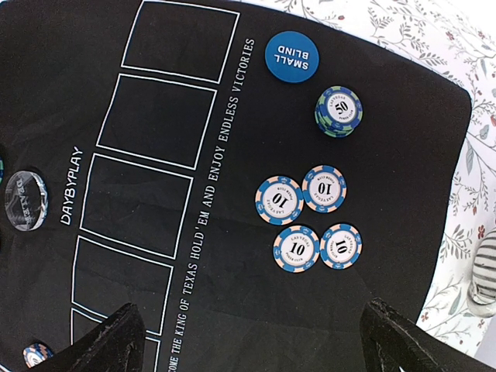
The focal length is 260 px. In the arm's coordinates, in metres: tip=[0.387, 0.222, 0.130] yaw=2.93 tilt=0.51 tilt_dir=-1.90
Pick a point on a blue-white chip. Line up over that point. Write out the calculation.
Blue-white chip: pixel (297, 248)
Where the gripper would land: (243, 258)
Error right in the picture ≈ 0.046 m
Error up in the picture ≈ 0.007 m
Picture right, in the arm's axes = (cos(yaw), sin(yaw)) = (cos(2.93), sin(2.93)) = (-0.978, 0.210)
Picture up, in the arm's axes = (-sin(yaw), cos(yaw)) = (-0.210, -0.978)
Move = error right * picture right + error up * picture up = 0.046 * (-0.978, 0.210) + 0.007 * (-0.210, -0.978) = (-0.046, 0.003) m
Target = tip + move = (0.387, 0.222) + (-0.046, 0.003) = (0.341, 0.225) m
Distance to move = sqrt((-0.046)^2 + 0.003^2) = 0.046 m
Lined up to begin with (within 0.02 m)? 0.046 >= 0.02, so no
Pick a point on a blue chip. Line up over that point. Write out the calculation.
Blue chip: pixel (291, 54)
Where the gripper would land: (243, 258)
Error right in the picture ≈ 0.047 m
Error up in the picture ≈ 0.174 m
Picture right, in the arm's axes = (cos(yaw), sin(yaw)) = (cos(2.93), sin(2.93)) = (-0.978, 0.210)
Picture up, in the arm's axes = (-sin(yaw), cos(yaw)) = (-0.210, -0.978)
Move = error right * picture right + error up * picture up = 0.047 * (-0.978, 0.210) + 0.174 * (-0.210, -0.978) = (-0.083, -0.160) m
Target = tip + move = (0.387, 0.222) + (-0.083, -0.160) = (0.304, 0.062) m
Distance to move = sqrt((-0.083)^2 + (-0.160)^2) = 0.180 m
Lined up to begin with (within 0.02 m)? 0.180 >= 0.02, so no
